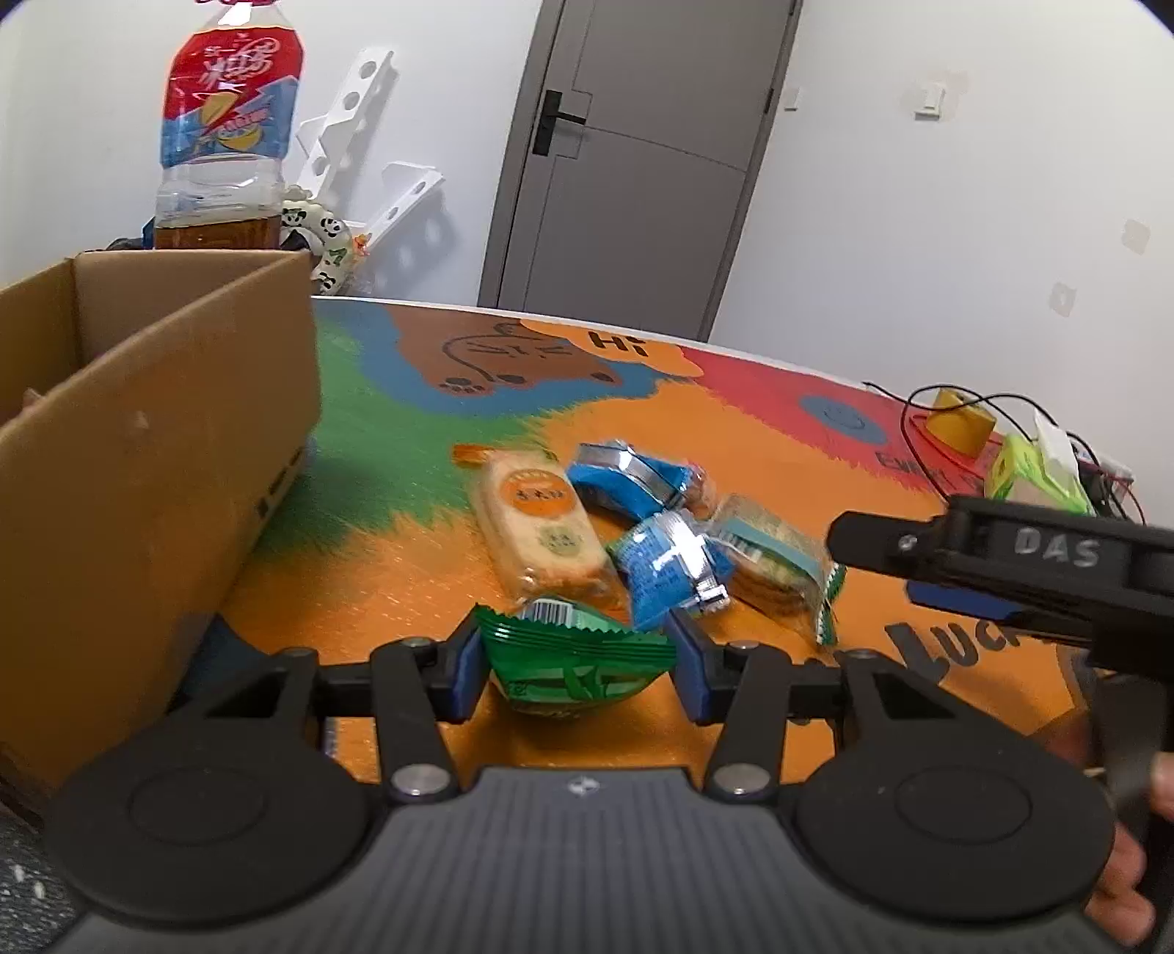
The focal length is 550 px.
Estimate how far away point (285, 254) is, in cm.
17.8
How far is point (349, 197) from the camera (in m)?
1.498
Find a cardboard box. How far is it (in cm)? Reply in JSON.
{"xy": [152, 461], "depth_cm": 10.1}
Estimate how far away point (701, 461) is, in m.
0.322
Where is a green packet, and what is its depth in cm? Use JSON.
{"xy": [564, 660], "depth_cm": 12.5}
